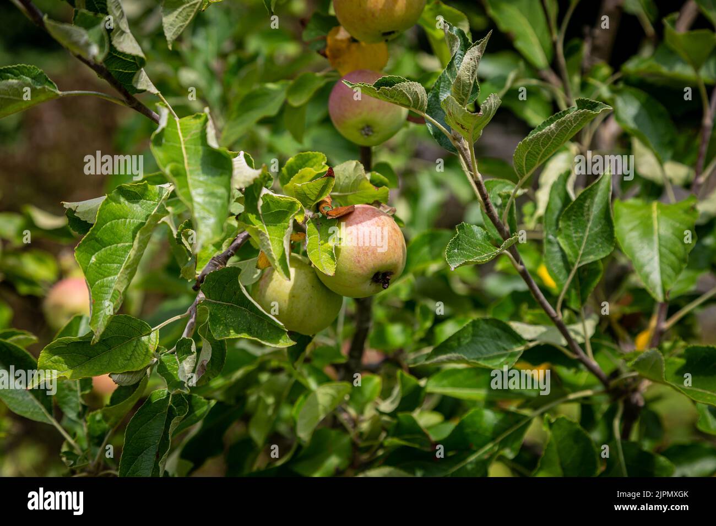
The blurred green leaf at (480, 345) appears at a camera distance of 648mm.
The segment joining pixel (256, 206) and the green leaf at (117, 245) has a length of 84mm.
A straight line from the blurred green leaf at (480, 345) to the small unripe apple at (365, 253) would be 141mm long.
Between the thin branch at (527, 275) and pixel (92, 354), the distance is 286mm.
